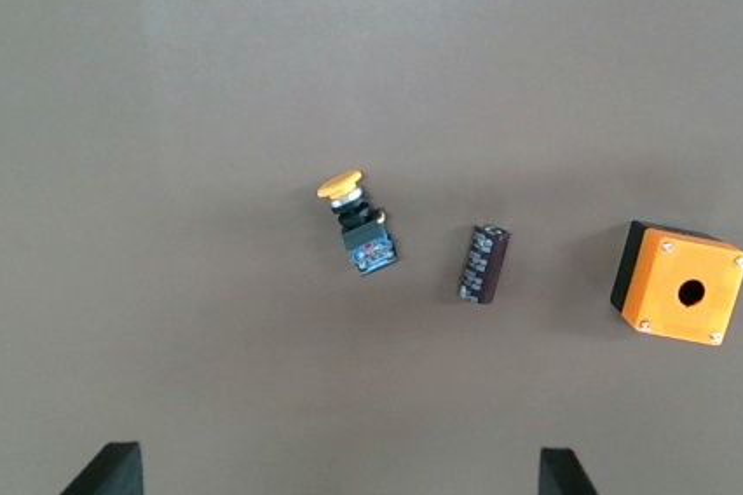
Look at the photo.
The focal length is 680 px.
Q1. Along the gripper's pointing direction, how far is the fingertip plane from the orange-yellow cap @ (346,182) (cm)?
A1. Roughly 37.5 cm ahead of the tips.

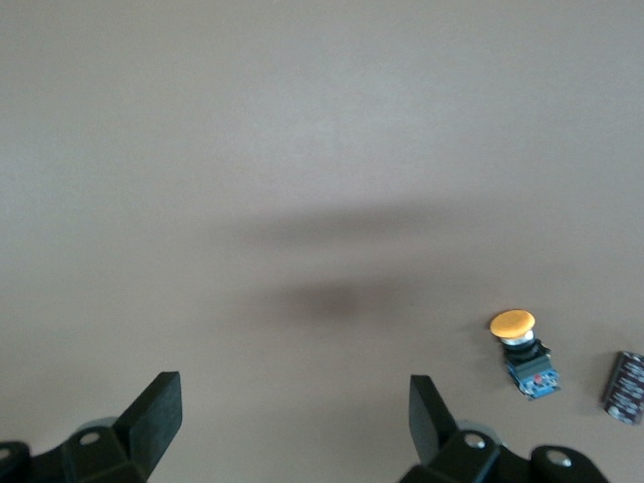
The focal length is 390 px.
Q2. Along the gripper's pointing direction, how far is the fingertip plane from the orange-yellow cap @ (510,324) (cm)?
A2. Roughly 19.0 cm ahead of the tips.

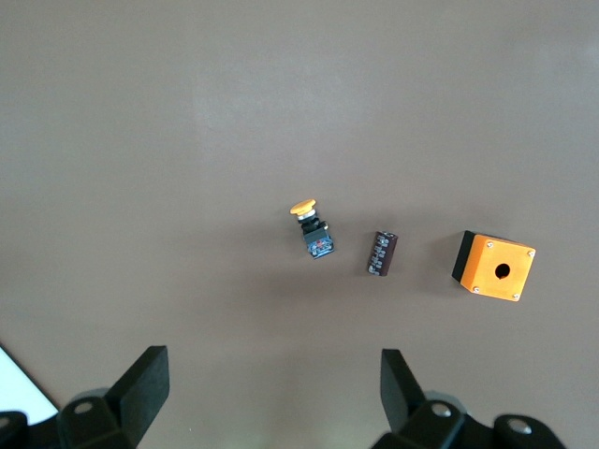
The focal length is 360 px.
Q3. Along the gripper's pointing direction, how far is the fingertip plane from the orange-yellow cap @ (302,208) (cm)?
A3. Roughly 34.6 cm ahead of the tips.

